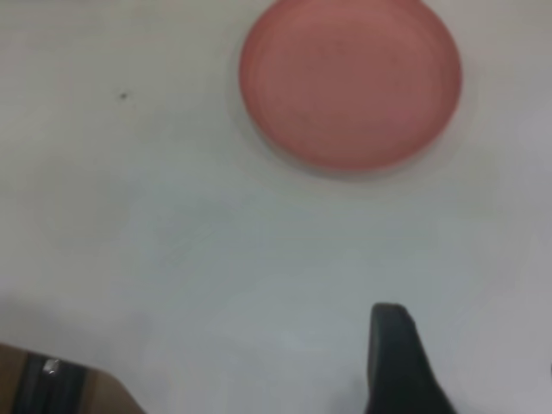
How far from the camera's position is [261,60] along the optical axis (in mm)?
508

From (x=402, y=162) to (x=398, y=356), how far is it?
1.280 feet

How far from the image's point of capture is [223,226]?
18.16 inches

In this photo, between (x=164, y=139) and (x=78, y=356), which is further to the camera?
(x=164, y=139)

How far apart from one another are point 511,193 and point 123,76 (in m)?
0.38

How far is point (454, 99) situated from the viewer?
0.47m

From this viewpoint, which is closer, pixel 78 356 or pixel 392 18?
pixel 78 356

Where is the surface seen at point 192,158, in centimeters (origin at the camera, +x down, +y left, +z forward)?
(-4.9, 7.3, 48.6)

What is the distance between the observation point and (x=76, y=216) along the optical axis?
473 millimetres

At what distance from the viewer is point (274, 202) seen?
0.47 m

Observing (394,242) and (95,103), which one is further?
(95,103)

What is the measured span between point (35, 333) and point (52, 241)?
7.9cm

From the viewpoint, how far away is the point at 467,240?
445 mm

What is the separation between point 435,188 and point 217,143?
0.20 meters

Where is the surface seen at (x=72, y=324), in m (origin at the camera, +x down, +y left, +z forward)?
(0.095, 0.165, 0.441)

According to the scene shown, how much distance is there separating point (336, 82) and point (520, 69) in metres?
0.17

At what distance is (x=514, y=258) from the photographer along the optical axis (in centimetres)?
43.7

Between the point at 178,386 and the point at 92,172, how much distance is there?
0.21 meters

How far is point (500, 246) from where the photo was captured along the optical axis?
441 mm

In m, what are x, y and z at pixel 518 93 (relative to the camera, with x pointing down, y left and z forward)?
(-0.109, -0.229, 0.489)

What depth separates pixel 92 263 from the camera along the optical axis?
45.7cm
